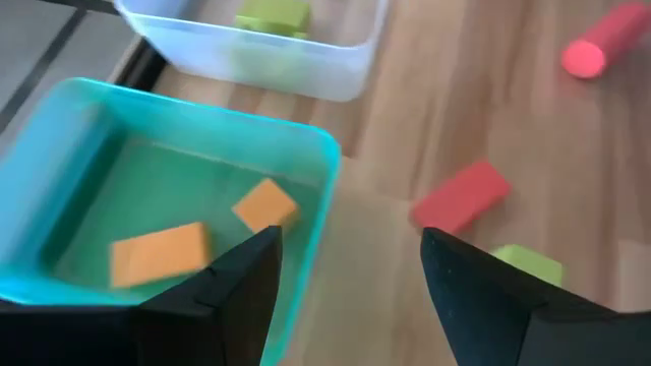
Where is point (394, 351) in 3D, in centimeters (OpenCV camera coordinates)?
(4.0, 10.0, 19.7)

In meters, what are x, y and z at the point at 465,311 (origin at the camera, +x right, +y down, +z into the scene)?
(0.034, 0.031, 0.081)

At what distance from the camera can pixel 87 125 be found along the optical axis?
0.226 metres

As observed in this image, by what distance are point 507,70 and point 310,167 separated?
18.4 cm

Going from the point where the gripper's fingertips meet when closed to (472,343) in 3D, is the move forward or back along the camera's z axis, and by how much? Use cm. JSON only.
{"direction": "back", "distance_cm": 3.1}

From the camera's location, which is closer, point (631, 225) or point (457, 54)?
point (631, 225)

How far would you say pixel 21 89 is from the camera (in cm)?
138.8

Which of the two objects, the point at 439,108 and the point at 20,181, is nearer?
the point at 20,181

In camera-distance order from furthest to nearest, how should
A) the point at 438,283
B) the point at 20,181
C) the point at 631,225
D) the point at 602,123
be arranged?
the point at 602,123 > the point at 631,225 > the point at 20,181 > the point at 438,283

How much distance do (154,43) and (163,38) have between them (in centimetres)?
1.7

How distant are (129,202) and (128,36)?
1.608m

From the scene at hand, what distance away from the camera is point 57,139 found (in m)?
0.209

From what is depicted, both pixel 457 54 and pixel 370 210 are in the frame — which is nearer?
pixel 370 210

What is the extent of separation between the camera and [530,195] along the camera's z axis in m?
0.228

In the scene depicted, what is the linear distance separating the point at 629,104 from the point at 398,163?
185 mm

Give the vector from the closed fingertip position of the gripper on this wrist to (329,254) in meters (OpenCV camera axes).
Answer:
(-0.009, 0.027, 0.112)

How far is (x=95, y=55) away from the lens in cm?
143.1

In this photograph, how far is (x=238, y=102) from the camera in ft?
0.893

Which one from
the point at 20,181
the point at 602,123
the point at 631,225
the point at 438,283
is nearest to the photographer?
the point at 438,283

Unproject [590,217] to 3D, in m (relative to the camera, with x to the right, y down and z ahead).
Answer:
(0.177, 0.021, 0.220)

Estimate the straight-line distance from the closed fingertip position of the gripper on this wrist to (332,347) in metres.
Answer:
0.121

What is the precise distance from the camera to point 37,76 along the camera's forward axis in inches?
55.41

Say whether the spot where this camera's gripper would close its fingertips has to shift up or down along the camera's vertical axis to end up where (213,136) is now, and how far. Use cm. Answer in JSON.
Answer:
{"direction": "up", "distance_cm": 5.3}

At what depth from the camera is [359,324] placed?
20.4 centimetres

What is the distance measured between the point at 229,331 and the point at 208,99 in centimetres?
25.1

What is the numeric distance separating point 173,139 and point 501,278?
9.45 inches

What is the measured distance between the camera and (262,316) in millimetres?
83
